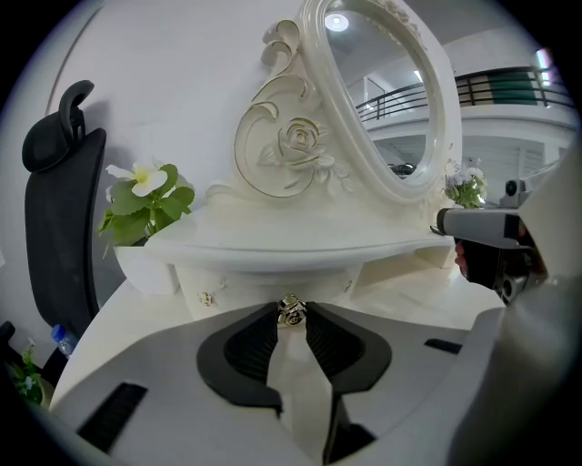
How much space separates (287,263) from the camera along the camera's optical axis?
0.074 meters

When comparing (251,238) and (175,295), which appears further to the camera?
(175,295)

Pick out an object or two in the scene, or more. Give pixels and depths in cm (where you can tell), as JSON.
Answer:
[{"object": "oval mirror", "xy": [382, 91]}, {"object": "drawer", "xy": [274, 279]}, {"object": "white flowers", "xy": [149, 179]}, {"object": "raised shelf", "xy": [299, 246], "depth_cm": 8.1}]

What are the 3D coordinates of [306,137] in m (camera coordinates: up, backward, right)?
(0.123, -0.155, 0.020)

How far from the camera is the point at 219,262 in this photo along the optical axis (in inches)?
2.62

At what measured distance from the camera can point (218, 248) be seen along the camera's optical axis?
0.232ft

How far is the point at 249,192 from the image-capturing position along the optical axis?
177 millimetres

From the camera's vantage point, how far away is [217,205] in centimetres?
17.2

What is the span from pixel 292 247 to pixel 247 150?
0.146m

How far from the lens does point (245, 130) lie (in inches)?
5.70

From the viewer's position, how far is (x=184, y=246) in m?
0.066

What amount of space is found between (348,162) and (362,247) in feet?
0.573

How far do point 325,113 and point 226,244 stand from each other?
22.3 centimetres

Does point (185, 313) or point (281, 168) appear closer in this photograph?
point (185, 313)

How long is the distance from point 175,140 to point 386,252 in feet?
1.216

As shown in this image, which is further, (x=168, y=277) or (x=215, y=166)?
(x=215, y=166)

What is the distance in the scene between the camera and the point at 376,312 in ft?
0.491

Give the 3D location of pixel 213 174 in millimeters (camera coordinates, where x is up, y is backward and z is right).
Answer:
(84, -172, -110)
